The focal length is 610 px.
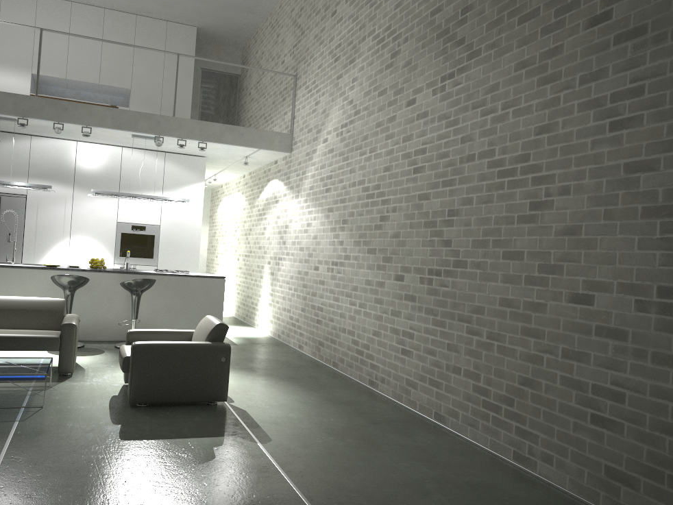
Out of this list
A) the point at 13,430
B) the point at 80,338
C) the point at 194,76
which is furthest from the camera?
the point at 194,76

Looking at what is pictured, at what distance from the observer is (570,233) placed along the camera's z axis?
153 inches

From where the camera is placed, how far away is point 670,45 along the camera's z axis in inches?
130

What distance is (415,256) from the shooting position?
5752mm

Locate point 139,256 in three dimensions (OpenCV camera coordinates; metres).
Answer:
(-3.34, 0.07, 10.32)

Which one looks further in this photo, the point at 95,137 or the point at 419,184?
the point at 95,137

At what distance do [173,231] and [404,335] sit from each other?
595cm

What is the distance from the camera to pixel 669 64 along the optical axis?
10.8ft

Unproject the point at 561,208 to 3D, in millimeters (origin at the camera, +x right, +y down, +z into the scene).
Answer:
(1477, -288, 3983)

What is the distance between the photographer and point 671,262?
3194mm

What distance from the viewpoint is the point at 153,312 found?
28.2 feet

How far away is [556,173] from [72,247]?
8.27 m

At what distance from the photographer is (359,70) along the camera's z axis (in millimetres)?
7348

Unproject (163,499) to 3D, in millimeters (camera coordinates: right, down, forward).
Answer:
(-929, 1325, 3266)

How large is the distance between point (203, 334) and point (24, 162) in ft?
19.6

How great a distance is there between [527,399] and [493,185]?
1.61 metres

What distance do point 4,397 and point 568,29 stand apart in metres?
5.23

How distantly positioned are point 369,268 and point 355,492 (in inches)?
133

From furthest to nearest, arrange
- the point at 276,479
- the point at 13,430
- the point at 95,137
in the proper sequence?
1. the point at 95,137
2. the point at 13,430
3. the point at 276,479

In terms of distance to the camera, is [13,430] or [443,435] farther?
[443,435]

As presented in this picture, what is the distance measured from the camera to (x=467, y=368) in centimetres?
484

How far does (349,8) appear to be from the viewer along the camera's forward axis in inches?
307
